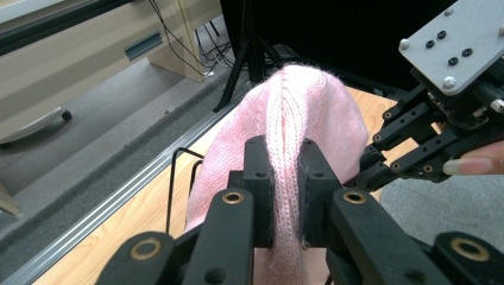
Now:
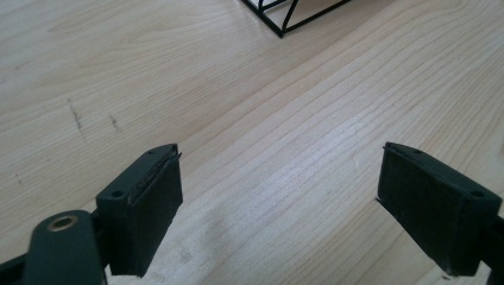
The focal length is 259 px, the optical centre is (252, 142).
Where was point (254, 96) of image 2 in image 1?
out of view
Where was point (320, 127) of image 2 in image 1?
out of view
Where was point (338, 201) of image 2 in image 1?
out of view
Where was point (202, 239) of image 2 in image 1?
out of view
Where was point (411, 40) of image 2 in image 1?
out of view
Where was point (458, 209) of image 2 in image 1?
on the gripper
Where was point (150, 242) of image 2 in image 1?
on the gripper
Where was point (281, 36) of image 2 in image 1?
out of view
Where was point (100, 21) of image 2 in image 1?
out of view
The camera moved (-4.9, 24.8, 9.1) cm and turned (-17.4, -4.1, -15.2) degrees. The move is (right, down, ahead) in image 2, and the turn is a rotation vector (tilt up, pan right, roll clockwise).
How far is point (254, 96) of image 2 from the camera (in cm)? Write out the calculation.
Match in image 1: out of view, so can't triangulate
Depth by eye ≈ 18.1 cm
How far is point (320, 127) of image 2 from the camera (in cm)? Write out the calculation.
Match in image 1: out of view, so can't triangulate
Depth by eye ≈ 16.9 cm
